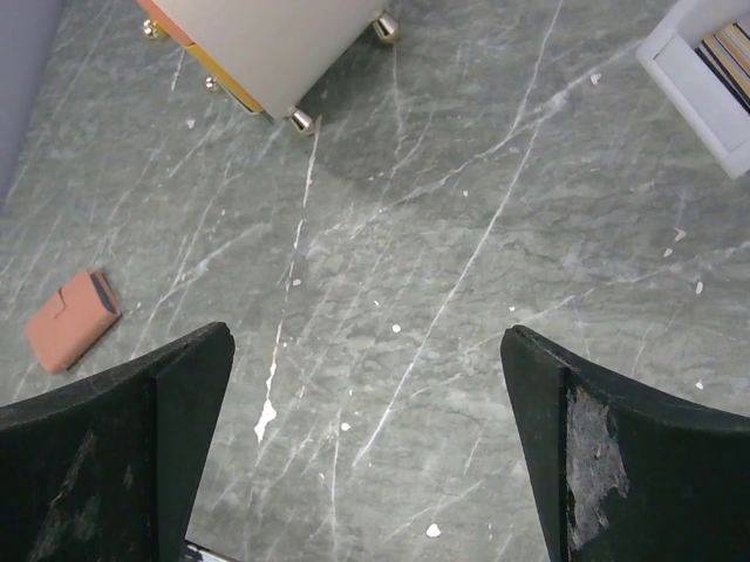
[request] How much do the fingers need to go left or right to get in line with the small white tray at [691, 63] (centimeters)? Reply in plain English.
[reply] For the fingers to line up with the small white tray at [691, 63], the hand should shift 21.7 cm to the right.
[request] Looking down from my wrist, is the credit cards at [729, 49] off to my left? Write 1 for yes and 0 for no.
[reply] 0
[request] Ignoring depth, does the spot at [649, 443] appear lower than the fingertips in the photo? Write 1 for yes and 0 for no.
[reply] 1.
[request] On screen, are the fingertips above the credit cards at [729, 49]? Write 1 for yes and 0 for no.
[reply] 0.
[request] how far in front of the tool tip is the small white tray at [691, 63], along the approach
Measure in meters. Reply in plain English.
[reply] Ignoring sideways offset, the small white tray at [691, 63] is ahead of the fingertips along the tool axis by 0.236 m.
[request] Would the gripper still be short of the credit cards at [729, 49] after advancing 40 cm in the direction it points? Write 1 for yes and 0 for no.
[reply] 0
